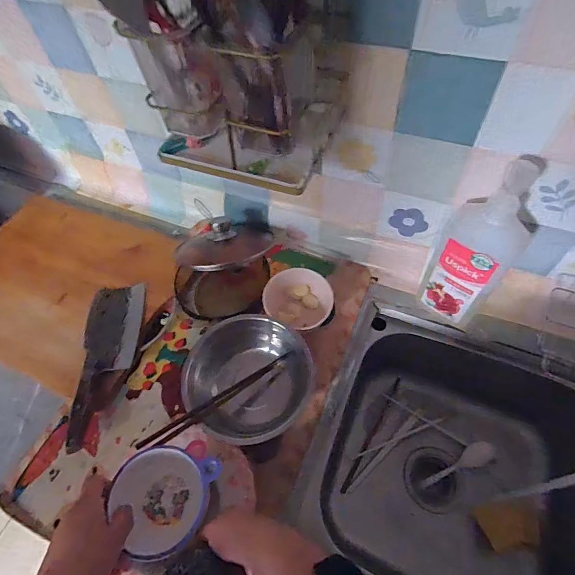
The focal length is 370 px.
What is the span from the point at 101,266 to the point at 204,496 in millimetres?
494

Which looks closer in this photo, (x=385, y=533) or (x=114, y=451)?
(x=114, y=451)

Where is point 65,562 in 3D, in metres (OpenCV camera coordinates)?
(-0.209, 0.259, 0.350)

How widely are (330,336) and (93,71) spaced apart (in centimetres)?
61.7

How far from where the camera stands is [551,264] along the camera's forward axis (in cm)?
55.9

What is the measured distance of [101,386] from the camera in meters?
0.58

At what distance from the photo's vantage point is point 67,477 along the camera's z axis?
0.54 metres

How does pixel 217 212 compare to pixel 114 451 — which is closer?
pixel 114 451

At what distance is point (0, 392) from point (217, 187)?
20.08 inches

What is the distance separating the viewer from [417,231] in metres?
0.62

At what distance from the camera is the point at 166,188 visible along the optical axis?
803 mm

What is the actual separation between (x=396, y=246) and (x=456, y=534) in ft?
1.71

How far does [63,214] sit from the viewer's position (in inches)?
30.92

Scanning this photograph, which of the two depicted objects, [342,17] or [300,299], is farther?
[300,299]

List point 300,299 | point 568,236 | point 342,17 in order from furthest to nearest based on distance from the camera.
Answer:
point 300,299 > point 568,236 > point 342,17

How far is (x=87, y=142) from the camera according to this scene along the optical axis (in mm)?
799

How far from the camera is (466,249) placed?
0.49 metres

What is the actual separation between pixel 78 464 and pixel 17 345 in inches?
9.31

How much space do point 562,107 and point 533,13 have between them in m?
0.11

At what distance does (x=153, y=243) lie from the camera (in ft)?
2.50

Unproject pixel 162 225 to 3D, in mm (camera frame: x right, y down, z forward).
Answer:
(-265, -133, 787)

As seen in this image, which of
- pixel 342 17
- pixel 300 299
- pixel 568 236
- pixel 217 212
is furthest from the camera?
pixel 217 212

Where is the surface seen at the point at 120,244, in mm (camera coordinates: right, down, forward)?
(-342, -89, 758)
